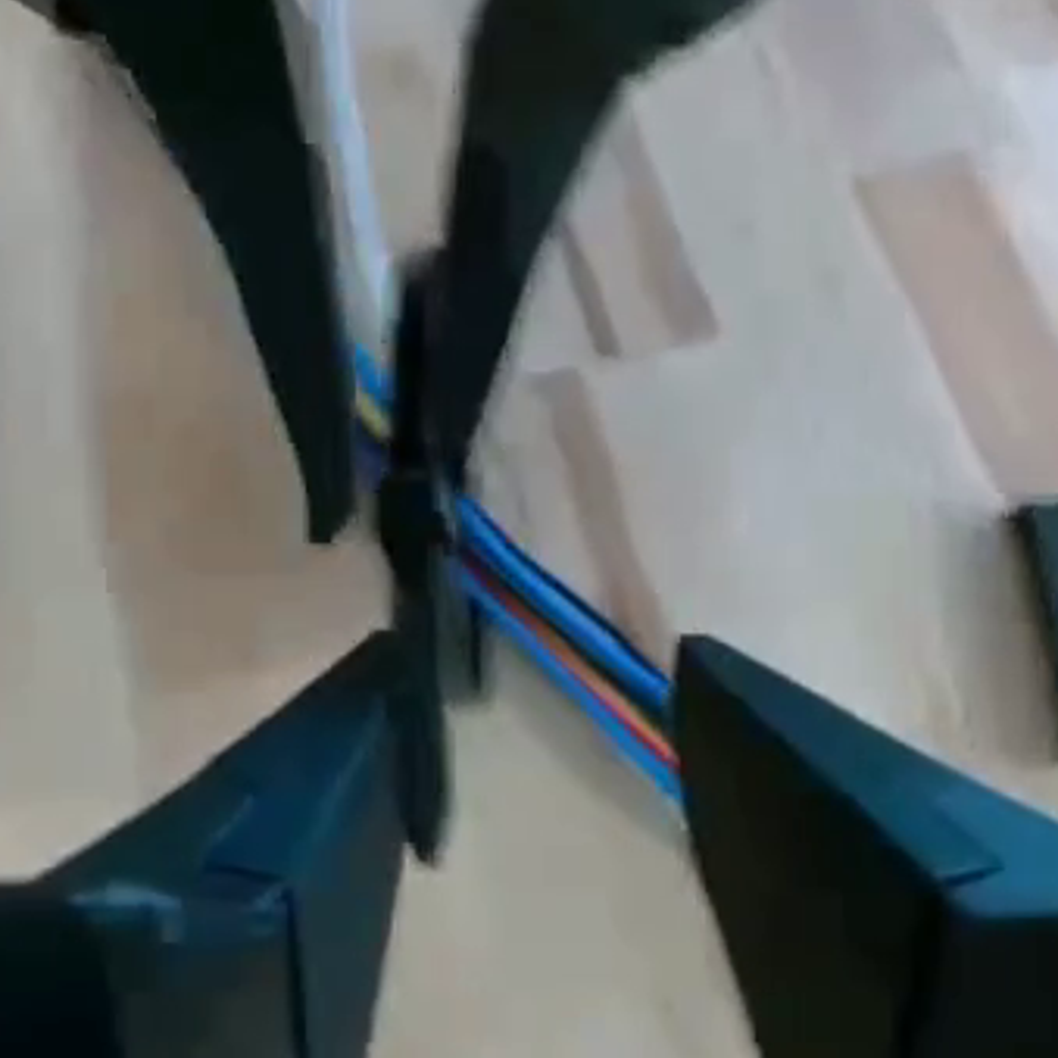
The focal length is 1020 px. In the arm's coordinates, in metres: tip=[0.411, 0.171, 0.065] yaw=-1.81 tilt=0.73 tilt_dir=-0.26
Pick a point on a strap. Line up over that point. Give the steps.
Strap: pixel (419, 538)
Where the gripper would land: (508, 769)
Error right in the image ≈ -0.015 m
Error up in the image ≈ 0.021 m
Image right, in the arm's axes = (cos(yaw), sin(yaw)) = (cos(-1.81), sin(-1.81)) = (-0.237, -0.972)
Image up, in the arm's axes = (-sin(yaw), cos(yaw)) = (0.972, -0.237)
Move = error right × image right + error up × image up = -0.015 × (-0.237, -0.972) + 0.021 × (0.972, -0.237) = (0.024, 0.010) m
Target = tip + move = (0.411, 0.171) + (0.024, 0.010) = (0.435, 0.181) m
Length of the move = √(0.024² + 0.010²) = 0.026 m
Lined up to begin with (within 0.02 m)? 0.026 ≥ 0.02, so no
